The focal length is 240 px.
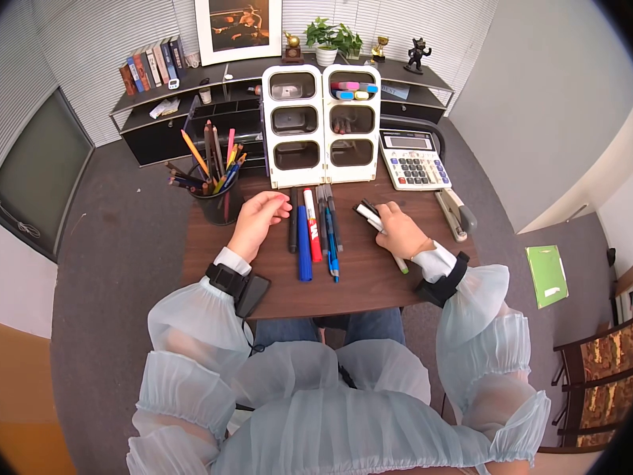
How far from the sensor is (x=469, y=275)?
1.014 ft

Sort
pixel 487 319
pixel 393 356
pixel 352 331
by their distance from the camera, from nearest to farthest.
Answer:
pixel 487 319
pixel 393 356
pixel 352 331

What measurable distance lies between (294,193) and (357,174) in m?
0.130

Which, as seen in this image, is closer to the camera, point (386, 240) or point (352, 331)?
point (386, 240)

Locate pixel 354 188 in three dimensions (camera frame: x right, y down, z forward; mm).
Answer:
(78, -98, 481)

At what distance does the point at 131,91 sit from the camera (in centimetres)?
91.4

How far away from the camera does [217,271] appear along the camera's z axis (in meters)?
0.323

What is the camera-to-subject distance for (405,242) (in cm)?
35.5

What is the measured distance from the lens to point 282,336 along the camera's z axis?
1.808 feet

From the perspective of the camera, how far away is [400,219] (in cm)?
37.8

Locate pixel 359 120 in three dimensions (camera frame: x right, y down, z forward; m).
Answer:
(0.097, -0.253, 0.482)

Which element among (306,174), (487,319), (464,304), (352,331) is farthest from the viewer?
(352,331)

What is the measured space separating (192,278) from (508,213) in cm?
190.0

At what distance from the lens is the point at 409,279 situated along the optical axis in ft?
1.309

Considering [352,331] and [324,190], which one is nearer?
[324,190]

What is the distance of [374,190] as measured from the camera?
48.6 centimetres

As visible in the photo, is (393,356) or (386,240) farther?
(393,356)

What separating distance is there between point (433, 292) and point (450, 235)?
0.531ft

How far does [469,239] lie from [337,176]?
1.061 ft

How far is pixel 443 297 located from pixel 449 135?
1.858 m

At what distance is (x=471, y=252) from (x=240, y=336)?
480 mm

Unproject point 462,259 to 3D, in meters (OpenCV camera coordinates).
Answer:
(0.236, 0.036, 0.341)

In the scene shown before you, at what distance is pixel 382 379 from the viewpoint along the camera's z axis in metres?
0.459
